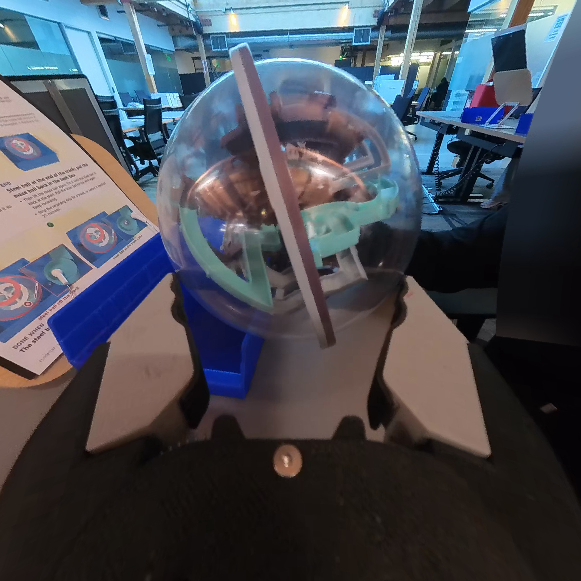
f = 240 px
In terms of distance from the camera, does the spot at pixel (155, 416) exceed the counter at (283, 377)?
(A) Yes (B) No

(B) No

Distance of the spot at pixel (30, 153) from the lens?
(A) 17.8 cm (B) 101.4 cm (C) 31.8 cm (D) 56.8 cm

(C) 31.8 cm

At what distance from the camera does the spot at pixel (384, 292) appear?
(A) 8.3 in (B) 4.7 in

(B) 4.7 in

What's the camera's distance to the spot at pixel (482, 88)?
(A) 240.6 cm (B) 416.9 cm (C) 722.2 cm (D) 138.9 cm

(A) 240.6 cm

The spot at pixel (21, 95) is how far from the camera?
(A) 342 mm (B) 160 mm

(A) 342 mm

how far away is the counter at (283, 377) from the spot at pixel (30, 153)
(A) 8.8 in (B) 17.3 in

(B) 17.3 in

